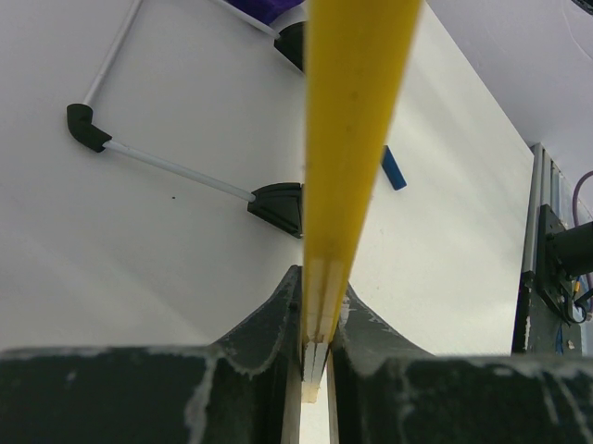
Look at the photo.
need distance the spot at x=2, y=203 to the spot at x=170, y=264
A. 0.044 metres B. 0.073 metres
B
So how far away from us is the spot at x=141, y=280 in this picture?
A. 0.191 metres B. 0.109 metres
A
I want to know how far the spot at x=584, y=86 is from the camera.
A. 2.211 metres B. 0.660 metres C. 4.049 metres D. 1.208 metres
B
dist the spot at x=141, y=280 to the spot at x=21, y=209?
A. 0.035 metres B. 0.056 metres
B
As seen in the photo, which lies farther from the camera: the spot at x=2, y=203 or the spot at x=170, y=264?
A. the spot at x=170, y=264 B. the spot at x=2, y=203
A
How much distance separates the camera from the spot at x=21, y=209?
A. 0.173 metres B. 0.748 metres C. 0.083 metres D. 0.359 metres
A
Is the spot at x=359, y=279 further away from the camera than the spot at x=557, y=213?
A. No B. Yes
A
What's the straight distance from the spot at x=359, y=279 over to the spot at x=557, y=213?
A. 0.983 metres B. 1.889 metres C. 0.511 metres
C
